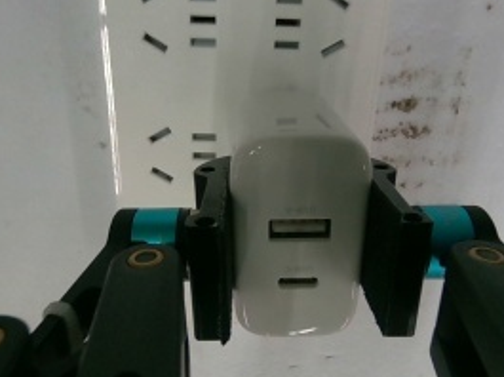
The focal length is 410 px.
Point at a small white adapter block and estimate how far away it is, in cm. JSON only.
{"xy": [299, 181], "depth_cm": 9.4}
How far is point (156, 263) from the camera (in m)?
0.07
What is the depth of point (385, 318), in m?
0.09
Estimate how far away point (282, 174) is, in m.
0.09
